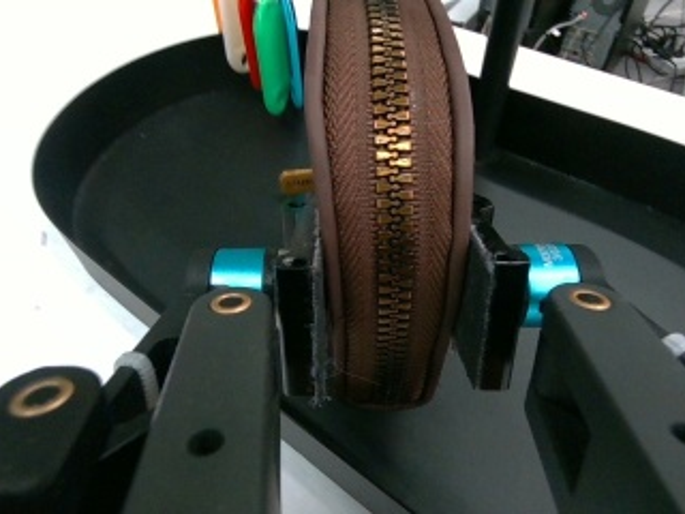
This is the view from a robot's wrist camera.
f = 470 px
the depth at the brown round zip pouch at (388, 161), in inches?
Relative to the camera, the brown round zip pouch at (388, 161) sits at a depth of 3.1 in.
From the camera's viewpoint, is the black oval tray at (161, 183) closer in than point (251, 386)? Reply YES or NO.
NO
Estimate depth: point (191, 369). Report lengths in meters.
Seen from the camera, point (191, 369) lies at a depth of 0.059 m.
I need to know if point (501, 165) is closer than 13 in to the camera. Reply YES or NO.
YES
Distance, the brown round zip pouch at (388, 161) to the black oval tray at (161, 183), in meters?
In the real scene, the brown round zip pouch at (388, 161) and the black oval tray at (161, 183) are separated by 0.151 m, point to point.
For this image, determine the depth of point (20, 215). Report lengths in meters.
Along the camera's viewing axis, point (20, 215) is 0.193 m out.
